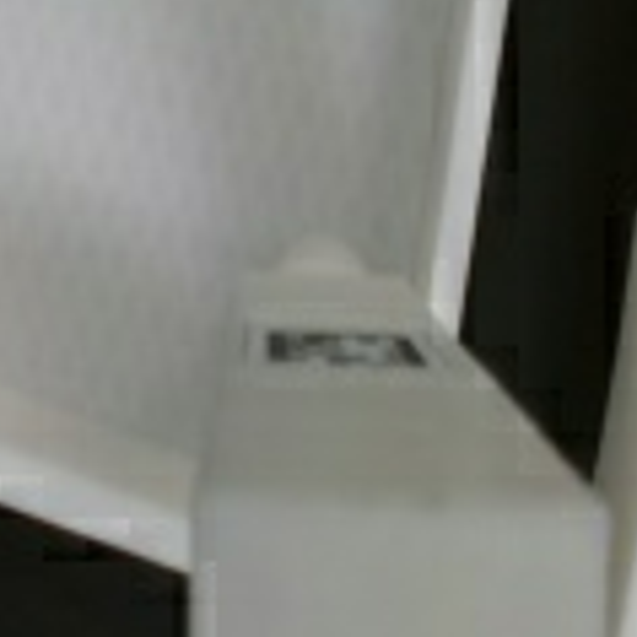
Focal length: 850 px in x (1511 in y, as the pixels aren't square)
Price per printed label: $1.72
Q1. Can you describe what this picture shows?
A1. It is a blurry close-up of a pale grey, box-like piece with a small black-and-white code label on top, in front of a light grey surface with white edges and dark areas beyond.

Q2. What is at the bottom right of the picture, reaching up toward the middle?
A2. It is a pale grey, box-shaped piece with a flat top and a squared front edge.

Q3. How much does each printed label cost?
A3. Each printed label costs $1.72.

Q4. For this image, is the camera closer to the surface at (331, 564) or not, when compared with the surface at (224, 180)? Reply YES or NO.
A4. YES

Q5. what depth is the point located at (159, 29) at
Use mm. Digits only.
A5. 190

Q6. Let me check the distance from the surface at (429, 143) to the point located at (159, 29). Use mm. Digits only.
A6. 62

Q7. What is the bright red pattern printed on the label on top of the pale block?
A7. The pattern on the label isn't red; it is black on a white background.

